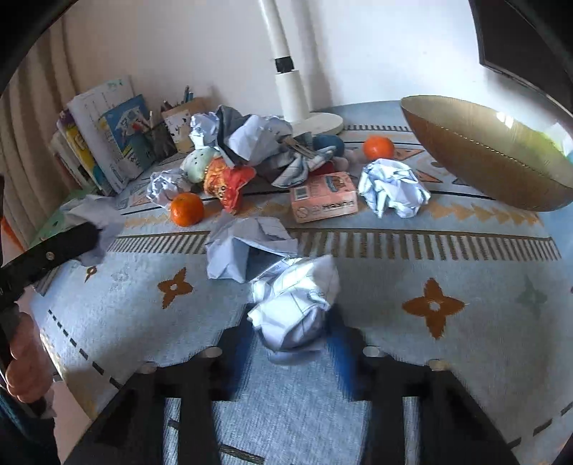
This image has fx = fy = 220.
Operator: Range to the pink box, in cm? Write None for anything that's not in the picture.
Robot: Approximately 17.6 centimetres.
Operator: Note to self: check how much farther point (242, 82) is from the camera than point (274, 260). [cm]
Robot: 20.6 centimetres, approximately.
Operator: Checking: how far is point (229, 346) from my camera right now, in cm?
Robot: The camera is 7.8 centimetres from point (229, 346).
